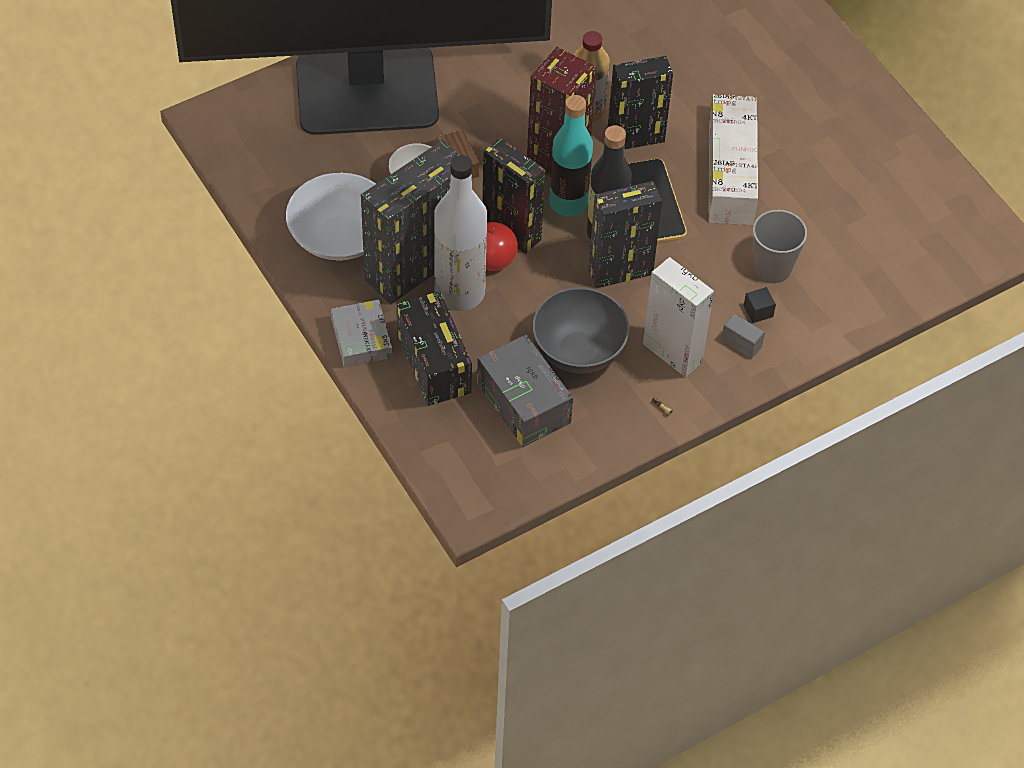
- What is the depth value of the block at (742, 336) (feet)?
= 11.2
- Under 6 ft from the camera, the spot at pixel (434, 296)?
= no
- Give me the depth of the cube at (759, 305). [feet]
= 11.4
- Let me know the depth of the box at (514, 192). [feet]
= 11.3
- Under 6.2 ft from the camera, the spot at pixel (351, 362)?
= no
